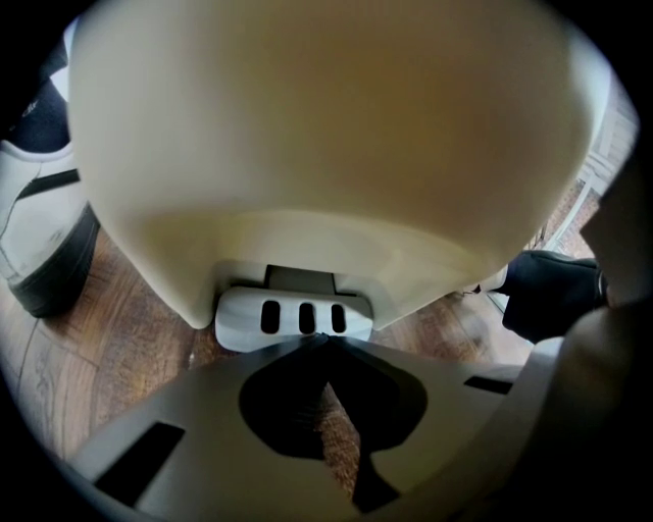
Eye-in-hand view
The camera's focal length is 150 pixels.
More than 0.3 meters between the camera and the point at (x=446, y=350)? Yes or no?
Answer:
no
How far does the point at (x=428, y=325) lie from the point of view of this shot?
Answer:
0.200 meters
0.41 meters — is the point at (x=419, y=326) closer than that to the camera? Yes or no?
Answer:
yes
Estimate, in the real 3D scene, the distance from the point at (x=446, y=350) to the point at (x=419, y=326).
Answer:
0.060 meters
